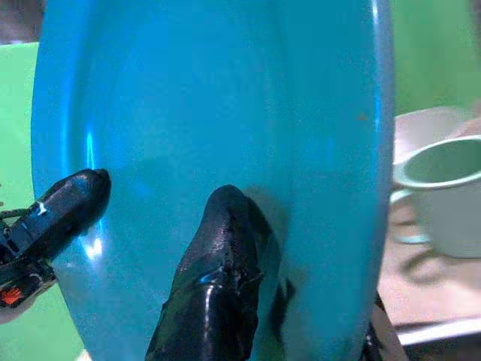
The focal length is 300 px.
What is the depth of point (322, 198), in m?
0.06
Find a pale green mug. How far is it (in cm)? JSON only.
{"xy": [452, 186], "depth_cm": 23.0}
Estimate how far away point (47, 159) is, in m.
0.20
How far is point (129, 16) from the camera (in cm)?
15.5
